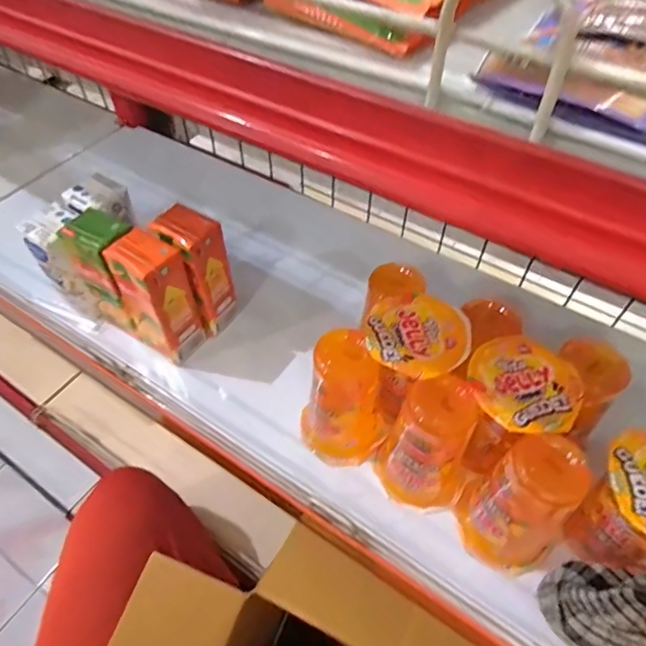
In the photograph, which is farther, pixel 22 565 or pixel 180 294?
pixel 22 565

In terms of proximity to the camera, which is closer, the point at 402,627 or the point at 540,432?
the point at 540,432

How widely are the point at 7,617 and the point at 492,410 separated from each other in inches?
45.62

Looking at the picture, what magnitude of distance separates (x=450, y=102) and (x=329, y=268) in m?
0.367

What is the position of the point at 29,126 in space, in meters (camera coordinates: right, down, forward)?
(-0.416, -0.279, 0.697)

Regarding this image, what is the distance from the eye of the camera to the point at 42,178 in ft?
2.096

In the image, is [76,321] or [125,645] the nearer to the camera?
[125,645]

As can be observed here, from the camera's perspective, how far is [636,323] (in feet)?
1.682

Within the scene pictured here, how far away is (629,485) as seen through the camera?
0.281m

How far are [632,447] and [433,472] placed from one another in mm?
121

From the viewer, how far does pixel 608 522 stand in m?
0.305

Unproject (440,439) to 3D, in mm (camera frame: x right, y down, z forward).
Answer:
(74, 73, 310)

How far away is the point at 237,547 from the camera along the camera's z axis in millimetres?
643

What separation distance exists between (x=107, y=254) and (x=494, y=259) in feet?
1.298

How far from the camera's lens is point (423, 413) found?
1.051 feet

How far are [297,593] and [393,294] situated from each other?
29.6 centimetres

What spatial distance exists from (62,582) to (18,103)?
2.194 ft

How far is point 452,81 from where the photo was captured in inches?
6.57

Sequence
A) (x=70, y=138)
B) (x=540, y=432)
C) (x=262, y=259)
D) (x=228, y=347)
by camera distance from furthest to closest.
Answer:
(x=70, y=138), (x=262, y=259), (x=228, y=347), (x=540, y=432)

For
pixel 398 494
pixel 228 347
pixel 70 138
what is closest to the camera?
pixel 398 494

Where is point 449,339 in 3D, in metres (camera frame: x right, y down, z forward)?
(0.087, 0.012, 0.340)

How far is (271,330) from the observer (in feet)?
1.597

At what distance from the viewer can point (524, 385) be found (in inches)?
12.63
